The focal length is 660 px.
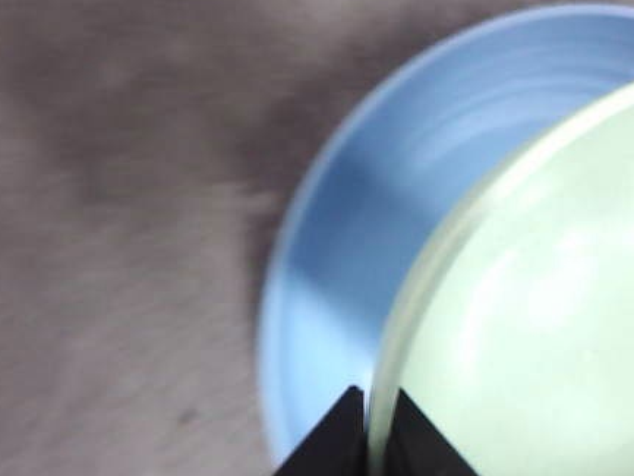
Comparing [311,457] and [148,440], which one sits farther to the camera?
[148,440]

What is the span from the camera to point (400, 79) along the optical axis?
0.195 meters

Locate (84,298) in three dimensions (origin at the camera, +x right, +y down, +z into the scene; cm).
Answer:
(-7.0, 1.8, 20.8)

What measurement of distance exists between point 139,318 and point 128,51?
81 millimetres

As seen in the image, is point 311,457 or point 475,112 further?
point 475,112

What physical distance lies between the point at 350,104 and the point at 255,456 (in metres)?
0.117

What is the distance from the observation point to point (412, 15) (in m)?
0.217

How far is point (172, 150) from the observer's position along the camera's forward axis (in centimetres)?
21.0

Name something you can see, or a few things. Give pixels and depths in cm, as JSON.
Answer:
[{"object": "plate", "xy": [352, 261], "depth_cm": 20.7}, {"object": "bowl", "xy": [614, 334], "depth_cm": 16.2}]

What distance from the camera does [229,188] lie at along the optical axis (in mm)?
211

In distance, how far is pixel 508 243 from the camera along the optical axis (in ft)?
0.496

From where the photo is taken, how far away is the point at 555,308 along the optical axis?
0.160m

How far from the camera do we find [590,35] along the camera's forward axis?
20.3cm

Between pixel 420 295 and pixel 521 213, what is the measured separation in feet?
0.172

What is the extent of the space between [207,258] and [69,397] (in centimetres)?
5.8

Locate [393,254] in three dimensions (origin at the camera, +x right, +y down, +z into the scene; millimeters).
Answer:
(24, 5, 212)

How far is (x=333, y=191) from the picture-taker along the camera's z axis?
196 millimetres
